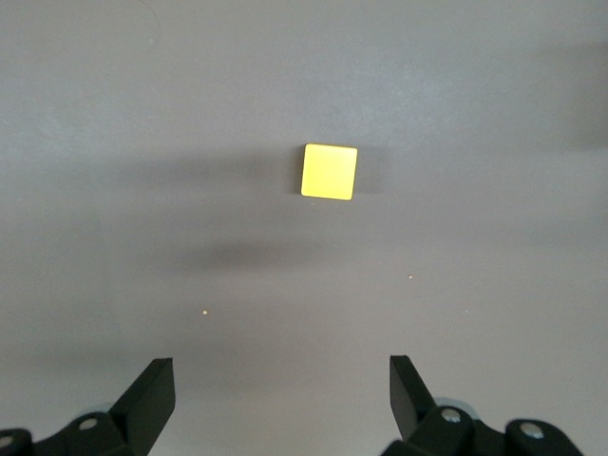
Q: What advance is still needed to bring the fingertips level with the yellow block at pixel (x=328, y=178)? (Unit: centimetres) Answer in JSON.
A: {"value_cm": 20.1}
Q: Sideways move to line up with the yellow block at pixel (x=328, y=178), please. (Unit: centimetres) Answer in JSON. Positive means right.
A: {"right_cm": 3.4}
